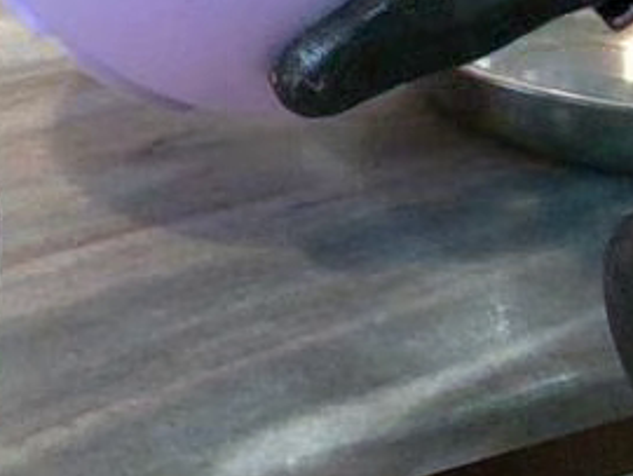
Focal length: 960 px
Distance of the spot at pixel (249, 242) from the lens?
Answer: 23.1 cm
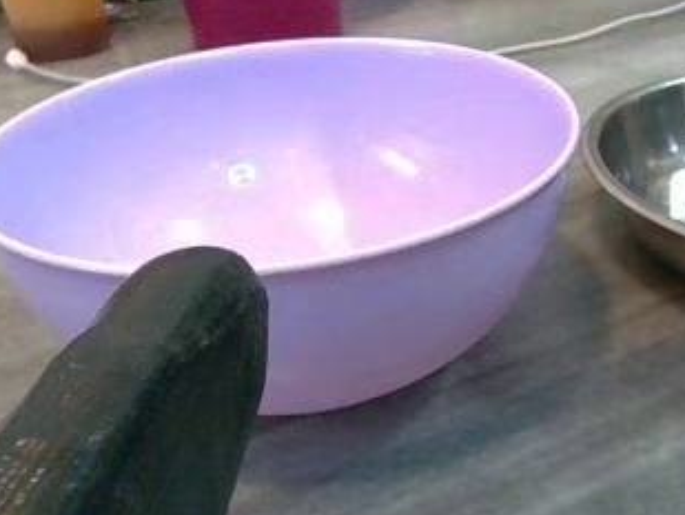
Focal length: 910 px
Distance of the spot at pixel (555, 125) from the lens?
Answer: 22.9 cm
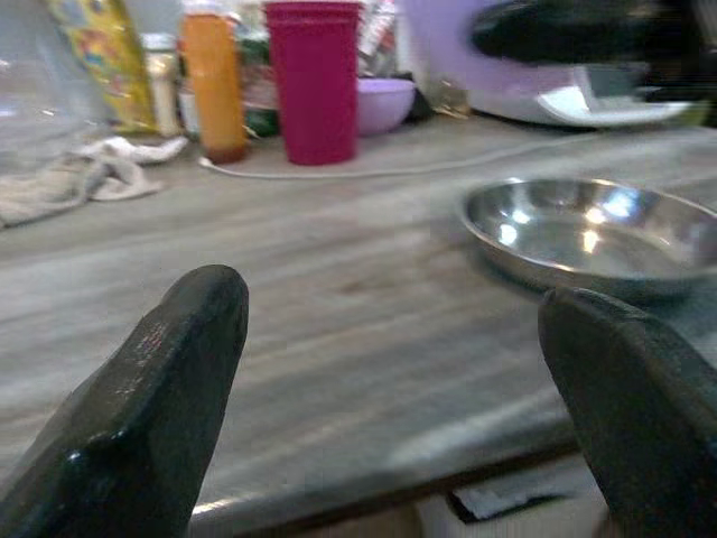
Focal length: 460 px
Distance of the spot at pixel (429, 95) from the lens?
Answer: 76.8 cm
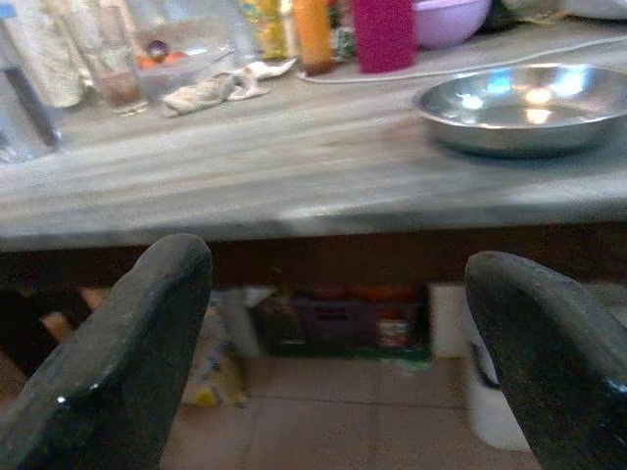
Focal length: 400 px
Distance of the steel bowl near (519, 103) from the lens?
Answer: 30.9 cm
